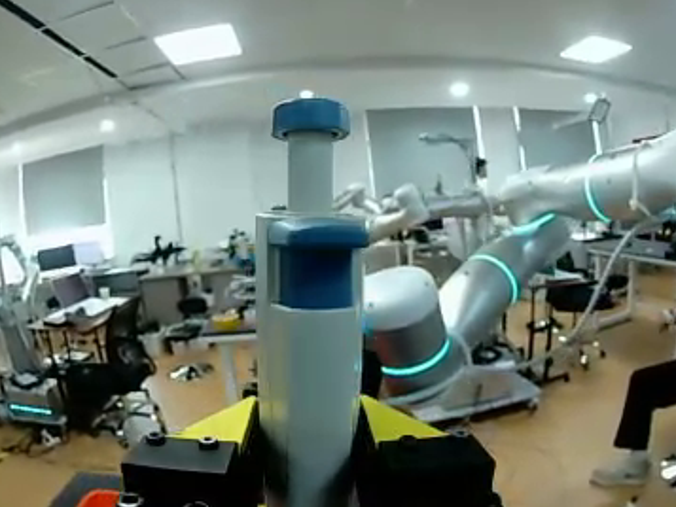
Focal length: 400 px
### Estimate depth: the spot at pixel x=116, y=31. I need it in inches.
83.7

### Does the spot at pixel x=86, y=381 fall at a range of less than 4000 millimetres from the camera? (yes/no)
Yes

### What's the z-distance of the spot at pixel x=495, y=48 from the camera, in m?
3.293

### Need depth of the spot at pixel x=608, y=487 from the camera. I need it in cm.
123.2

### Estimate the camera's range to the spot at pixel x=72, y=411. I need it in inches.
82.0

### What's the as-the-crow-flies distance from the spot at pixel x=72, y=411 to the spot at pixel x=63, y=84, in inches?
106.6

